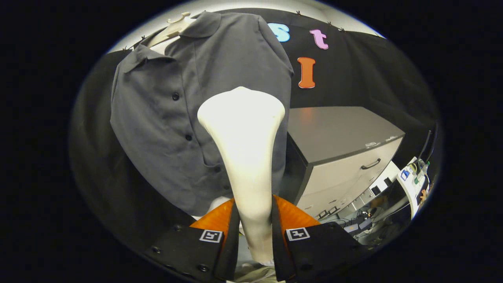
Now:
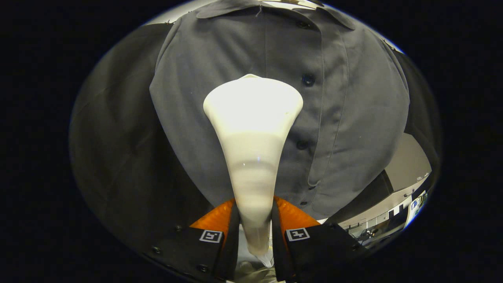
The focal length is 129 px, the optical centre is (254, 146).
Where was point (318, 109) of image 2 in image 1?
[184, 110]
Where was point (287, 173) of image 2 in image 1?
[191, 161]
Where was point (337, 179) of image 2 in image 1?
hidden
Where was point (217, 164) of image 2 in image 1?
[149, 162]
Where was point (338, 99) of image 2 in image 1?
[196, 98]
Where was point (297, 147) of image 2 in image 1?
[185, 139]
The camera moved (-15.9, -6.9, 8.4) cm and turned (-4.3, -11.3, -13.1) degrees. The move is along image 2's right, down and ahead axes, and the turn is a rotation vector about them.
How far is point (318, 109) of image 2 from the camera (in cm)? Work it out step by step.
In image 1: (184, 110)
Lens distortion: too large to triangulate
Depth by eye: about 15.2 cm
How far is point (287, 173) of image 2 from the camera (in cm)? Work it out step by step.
In image 1: (191, 161)
Lens distortion: too large to triangulate
Depth by eye: about 23.1 cm
